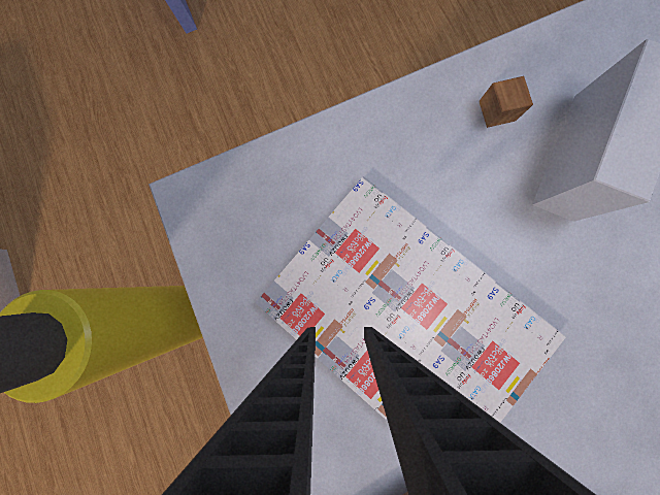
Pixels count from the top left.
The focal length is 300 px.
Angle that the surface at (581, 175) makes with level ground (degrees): 90
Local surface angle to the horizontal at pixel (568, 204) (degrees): 90
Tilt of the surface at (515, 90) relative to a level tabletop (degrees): 0
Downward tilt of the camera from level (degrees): 83
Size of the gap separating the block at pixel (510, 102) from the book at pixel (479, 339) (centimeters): 11
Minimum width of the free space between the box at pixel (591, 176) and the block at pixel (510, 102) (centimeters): 4
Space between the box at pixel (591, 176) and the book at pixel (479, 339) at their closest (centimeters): 7
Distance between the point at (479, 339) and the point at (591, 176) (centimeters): 14
